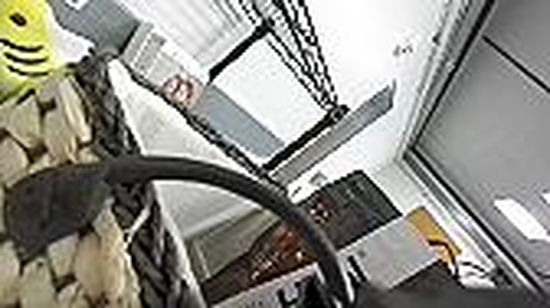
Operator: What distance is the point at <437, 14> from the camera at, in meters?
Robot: ~1.259 m
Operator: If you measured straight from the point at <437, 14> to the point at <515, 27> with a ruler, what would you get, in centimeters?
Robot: ~55.4 cm
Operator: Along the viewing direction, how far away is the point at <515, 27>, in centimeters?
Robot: ~146.5 cm
